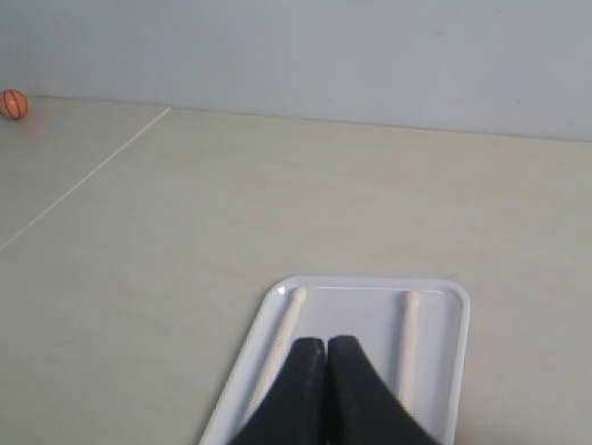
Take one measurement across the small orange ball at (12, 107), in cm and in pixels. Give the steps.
Physical size ≈ 5.8 cm
Endpoints: (12, 89), (12, 119)
Size in the image = 119 - 89 = 30 px
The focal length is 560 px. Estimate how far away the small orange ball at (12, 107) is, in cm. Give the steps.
Distance from the camera = focal length * physical size / size in the image = 560 * 5.8 / 30 = 108.3 cm
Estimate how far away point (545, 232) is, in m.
0.523
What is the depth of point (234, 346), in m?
0.524
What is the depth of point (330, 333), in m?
0.501
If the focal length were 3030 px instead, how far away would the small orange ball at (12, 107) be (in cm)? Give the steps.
Distance from the camera = focal length * physical size / size in the image = 3030 * 5.8 / 30 = 585.8 cm
